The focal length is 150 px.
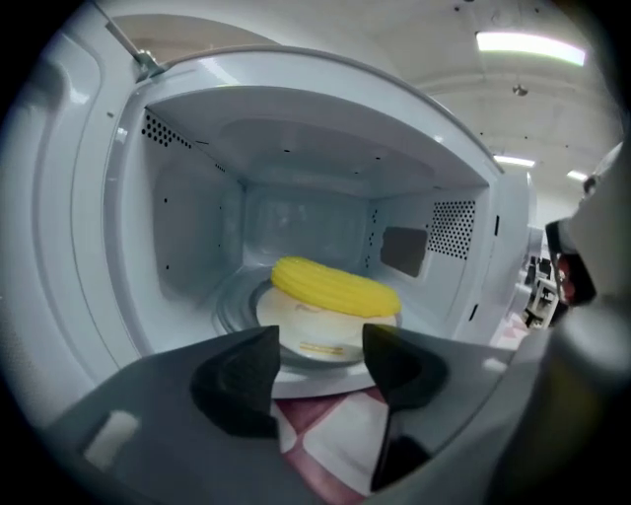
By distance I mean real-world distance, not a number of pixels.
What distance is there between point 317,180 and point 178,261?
244 mm

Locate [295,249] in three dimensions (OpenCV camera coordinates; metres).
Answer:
(-0.051, -0.007, 0.335)

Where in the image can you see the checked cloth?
(335, 434)

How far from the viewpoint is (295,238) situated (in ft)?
1.080

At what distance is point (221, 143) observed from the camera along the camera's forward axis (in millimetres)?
112

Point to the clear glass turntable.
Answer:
(232, 310)

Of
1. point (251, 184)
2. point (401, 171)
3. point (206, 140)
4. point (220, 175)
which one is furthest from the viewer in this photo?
point (251, 184)

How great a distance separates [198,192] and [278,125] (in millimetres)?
114

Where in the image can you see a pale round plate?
(307,330)

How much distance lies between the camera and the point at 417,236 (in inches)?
7.80

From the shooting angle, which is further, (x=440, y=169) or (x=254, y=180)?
(x=254, y=180)

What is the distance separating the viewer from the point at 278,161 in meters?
0.178

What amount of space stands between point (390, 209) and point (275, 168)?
22.0 centimetres

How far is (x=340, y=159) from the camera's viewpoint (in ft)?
0.526

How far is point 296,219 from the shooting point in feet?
1.051

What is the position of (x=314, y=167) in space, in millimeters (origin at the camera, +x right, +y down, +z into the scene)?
(-6, -123, 198)

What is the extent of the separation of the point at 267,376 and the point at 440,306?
0.193 m

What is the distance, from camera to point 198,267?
0.503 ft

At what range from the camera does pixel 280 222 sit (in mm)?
314
